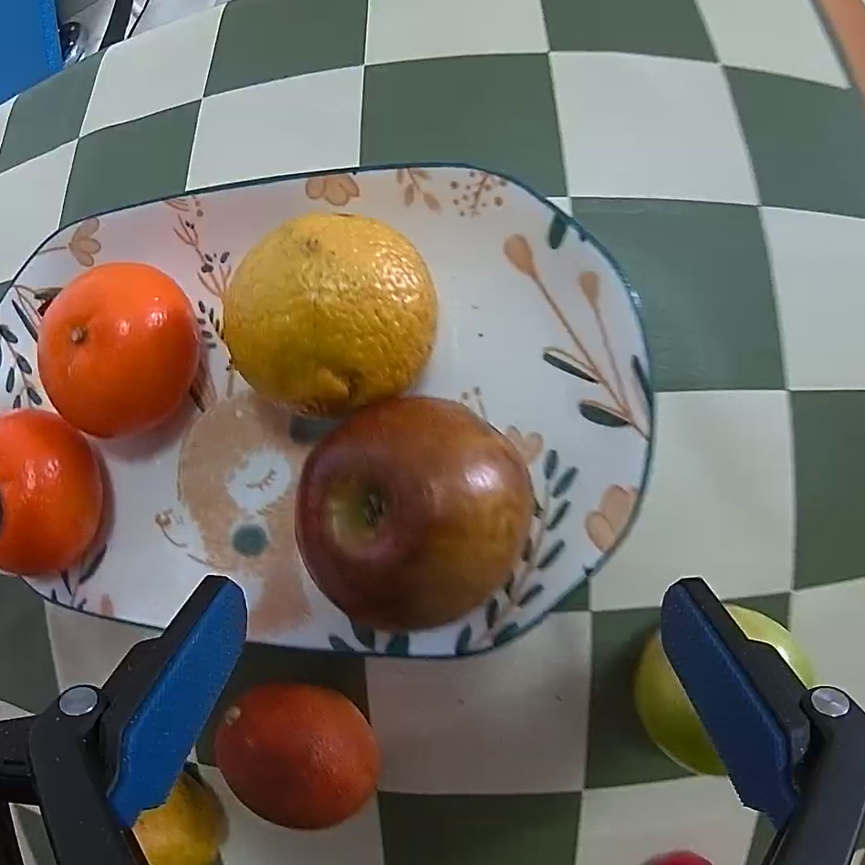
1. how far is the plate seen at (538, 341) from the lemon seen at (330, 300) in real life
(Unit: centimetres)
About 7.5 cm apart.
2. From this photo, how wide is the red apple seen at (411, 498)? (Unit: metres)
I'd put it at 0.059 m.
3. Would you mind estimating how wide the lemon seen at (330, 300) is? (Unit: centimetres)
5.7 cm
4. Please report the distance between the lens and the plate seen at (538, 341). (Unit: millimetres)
178 mm or so.
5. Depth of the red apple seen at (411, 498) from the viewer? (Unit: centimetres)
The depth is 12.7 cm.
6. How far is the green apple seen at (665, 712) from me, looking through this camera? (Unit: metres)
Depth: 0.144 m.
